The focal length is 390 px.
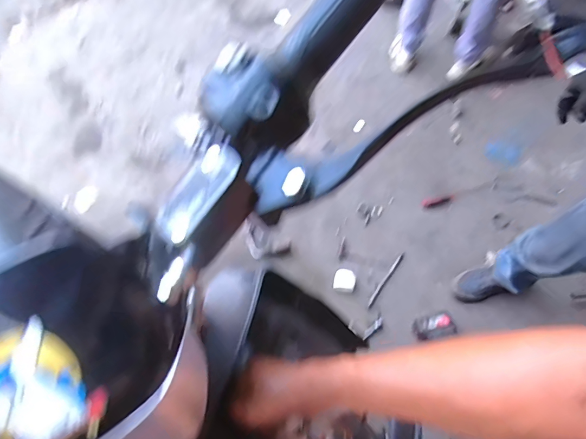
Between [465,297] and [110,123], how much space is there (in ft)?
5.289

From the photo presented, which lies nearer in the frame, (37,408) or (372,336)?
(37,408)

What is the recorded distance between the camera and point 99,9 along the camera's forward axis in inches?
85.13

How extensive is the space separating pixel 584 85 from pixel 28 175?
1779 mm

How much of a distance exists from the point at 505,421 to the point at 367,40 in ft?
5.645

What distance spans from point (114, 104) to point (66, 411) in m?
1.879

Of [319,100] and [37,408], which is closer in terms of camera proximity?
[37,408]

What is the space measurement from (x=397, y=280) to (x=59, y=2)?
246.9cm

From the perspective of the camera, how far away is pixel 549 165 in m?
1.540

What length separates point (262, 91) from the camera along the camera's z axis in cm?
21.5

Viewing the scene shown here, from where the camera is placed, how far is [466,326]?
121.0 cm

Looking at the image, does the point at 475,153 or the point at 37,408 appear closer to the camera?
the point at 37,408

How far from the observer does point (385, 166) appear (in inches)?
58.75

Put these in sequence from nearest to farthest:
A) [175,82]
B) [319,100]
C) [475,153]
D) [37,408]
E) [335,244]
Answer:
[37,408], [335,244], [475,153], [319,100], [175,82]

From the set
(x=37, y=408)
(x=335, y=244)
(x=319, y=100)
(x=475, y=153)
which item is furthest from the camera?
(x=319, y=100)

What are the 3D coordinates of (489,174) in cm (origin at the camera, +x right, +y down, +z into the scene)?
(74.7, -17.2, 149.1)

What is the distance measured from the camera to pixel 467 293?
1.241 m

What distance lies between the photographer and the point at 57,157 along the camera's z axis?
156.2 cm

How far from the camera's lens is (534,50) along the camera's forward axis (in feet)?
5.578

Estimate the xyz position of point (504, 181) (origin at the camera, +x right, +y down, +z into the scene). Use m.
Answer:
(0.807, -0.143, 1.493)

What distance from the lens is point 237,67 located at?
0.737ft

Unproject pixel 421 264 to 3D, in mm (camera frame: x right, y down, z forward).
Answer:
(444, 158, 1350)

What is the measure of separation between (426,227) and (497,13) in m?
0.919
